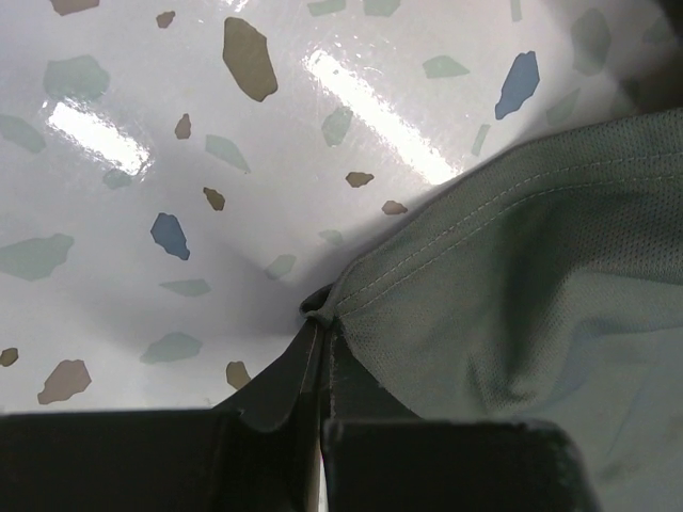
* **camera-to-surface at (180, 40) distance:** 0.106 metres
* **camera depth of the surface at (82, 21):** 0.100 metres
* **the surface at (419, 127) depth estimate:** 0.131 metres
